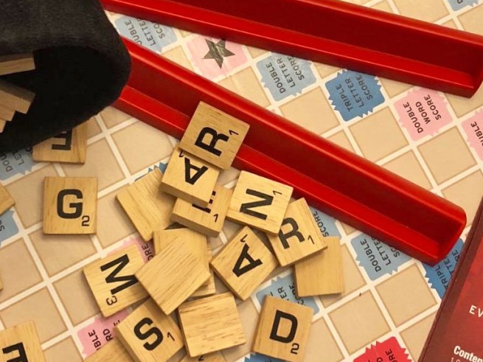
How distant is the blank wooden tile at <173, 275> from the spot at <471, 172>? -> 108 mm
Depth of the blank wooden tile at <173, 275> from the viewer? -> 318 mm
Estimate, in the real 3D scene, the distance from the spot at <307, 220> to the spot at <282, 251>. -> 13 mm
Tell me if the spot at <445, 339> is beyond 200 mm from the camera. Answer yes or no. -> Yes
Can you tell how far the spot at <282, 251> is from the camera? -> 328 mm
Say the depth of the spot at <307, 220>. -> 331 mm
Camera distance of the spot at <471, 172>? -> 343 mm
